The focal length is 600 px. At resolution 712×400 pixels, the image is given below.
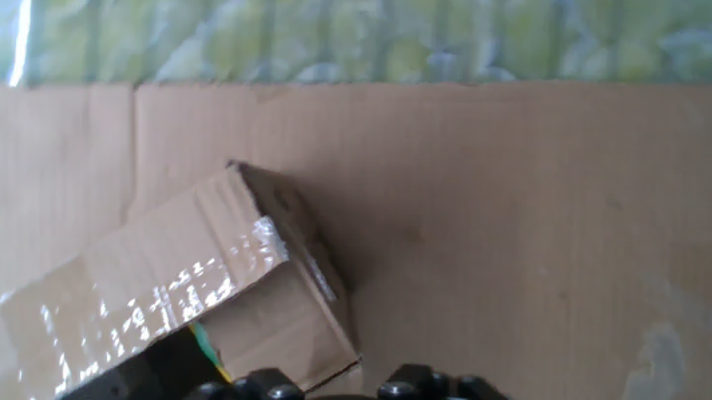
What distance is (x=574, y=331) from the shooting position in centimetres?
40.9

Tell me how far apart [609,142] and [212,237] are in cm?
28.6

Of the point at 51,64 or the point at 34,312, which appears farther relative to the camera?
the point at 51,64

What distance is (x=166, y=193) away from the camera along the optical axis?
402 millimetres

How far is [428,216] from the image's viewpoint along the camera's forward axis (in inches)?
15.97

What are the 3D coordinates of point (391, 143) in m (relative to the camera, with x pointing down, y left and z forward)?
(-0.038, -0.024, 0.405)

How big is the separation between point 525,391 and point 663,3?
10.96 inches

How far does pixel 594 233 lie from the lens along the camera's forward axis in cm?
40.9

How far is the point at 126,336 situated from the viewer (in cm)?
24.2

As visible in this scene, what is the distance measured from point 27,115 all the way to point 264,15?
16.9 cm

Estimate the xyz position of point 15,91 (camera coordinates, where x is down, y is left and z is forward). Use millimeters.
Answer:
(-71, 223, 397)

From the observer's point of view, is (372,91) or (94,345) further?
(372,91)

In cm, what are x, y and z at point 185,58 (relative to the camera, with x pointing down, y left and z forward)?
(-9.4, 11.3, 40.1)

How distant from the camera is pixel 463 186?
40.6 cm

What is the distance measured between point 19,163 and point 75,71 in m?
0.071

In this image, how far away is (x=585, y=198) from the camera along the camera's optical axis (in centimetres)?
40.8

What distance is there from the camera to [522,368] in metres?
0.409

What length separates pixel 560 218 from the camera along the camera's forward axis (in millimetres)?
408

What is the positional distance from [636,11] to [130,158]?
1.158 ft

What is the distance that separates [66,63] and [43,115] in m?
0.037

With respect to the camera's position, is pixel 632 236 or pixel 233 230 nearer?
pixel 233 230
